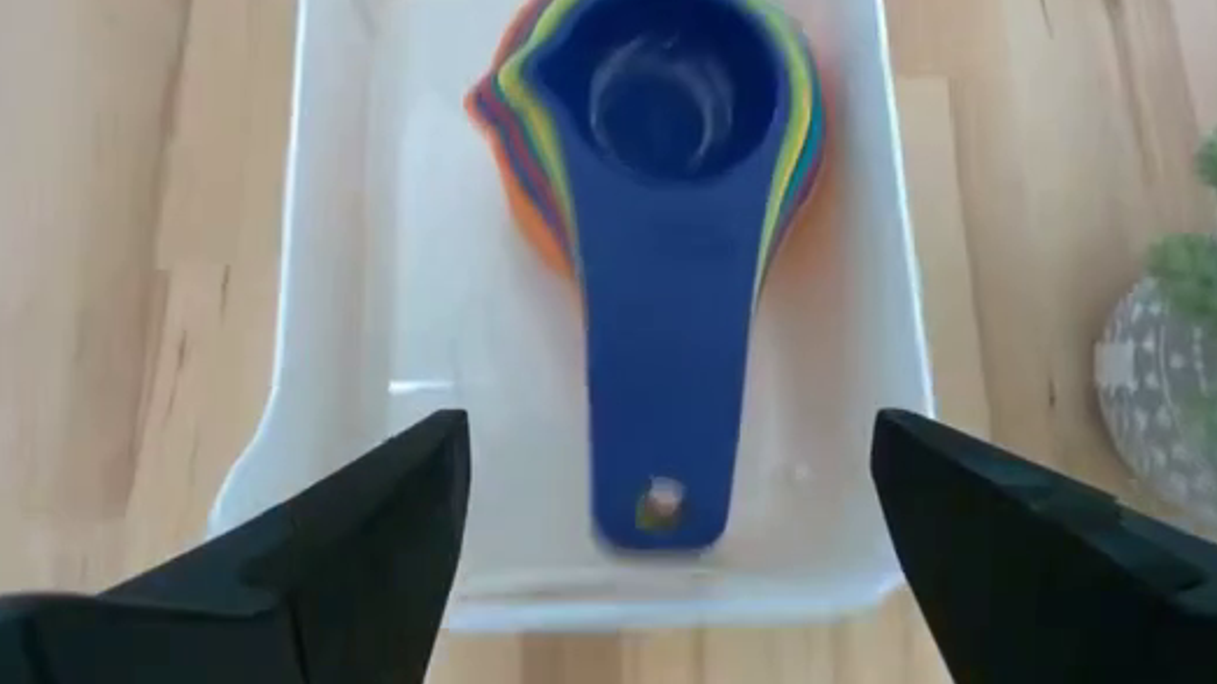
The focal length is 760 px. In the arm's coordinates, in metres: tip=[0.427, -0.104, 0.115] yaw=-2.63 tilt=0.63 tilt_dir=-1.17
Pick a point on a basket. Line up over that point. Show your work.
Basket: pixel (315, 254)
Where the gripper would land: (635, 464)
Error right in the picture ≈ -0.094 m
Error up in the picture ≈ 0.066 m
Picture right, in the arm's axes = (cos(yaw), sin(yaw)) = (cos(-2.63), sin(-2.63)) = (-0.872, -0.490)
Picture up, in the arm's axes = (-sin(yaw), cos(yaw)) = (0.490, -0.872)
Move = error right × picture right + error up × picture up = -0.094 × (-0.872, -0.490) + 0.066 × (0.490, -0.872) = (0.114, -0.011) m
New position = tip + move = (0.427, -0.104) + (0.114, -0.011) = (0.541, -0.115) m
Distance to move = √(0.114² + (-0.011)²) = 0.115 m
Lined up already (within 0.02 m)? 0.115 ≥ 0.02, so no
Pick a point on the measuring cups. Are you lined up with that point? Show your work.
Measuring cups: pixel (652, 94)
Where the gripper would land: (635, 464)
Error right in the picture ≈ 0.003 m
Error up in the picture ≈ 0.088 m
Picture right, in the arm's axes = (cos(yaw), sin(yaw)) = (cos(-2.63), sin(-2.63)) = (-0.872, -0.490)
Picture up, in the arm's axes = (-sin(yaw), cos(yaw)) = (0.490, -0.872)
Move = error right × picture right + error up × picture up = 0.003 × (-0.872, -0.490) + 0.088 × (0.490, -0.872) = (0.041, -0.078) m
New position = tip + move = (0.427, -0.104) + (0.041, -0.078) = (0.468, -0.182) m
Distance to move = √(0.041² + (-0.078)²) = 0.088 m
Lined up (within 0.02 m)? 0.088 ≥ 0.02, so no
